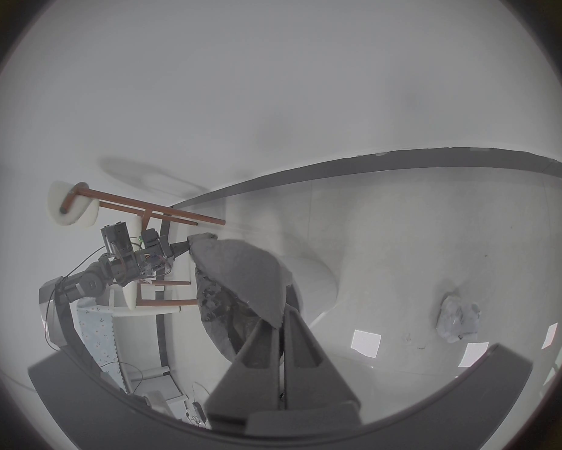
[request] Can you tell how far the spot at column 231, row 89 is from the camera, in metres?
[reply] Estimated at 0.198 metres.
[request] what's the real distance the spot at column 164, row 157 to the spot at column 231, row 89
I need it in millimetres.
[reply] approx 378 millimetres
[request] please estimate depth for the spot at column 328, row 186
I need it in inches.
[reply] Maybe 19.1 inches.
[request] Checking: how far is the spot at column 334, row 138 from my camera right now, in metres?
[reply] Approximately 0.303 metres.
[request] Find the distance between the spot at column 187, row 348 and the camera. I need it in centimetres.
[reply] The depth is 86.2 centimetres.
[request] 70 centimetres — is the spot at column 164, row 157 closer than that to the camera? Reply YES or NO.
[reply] YES.
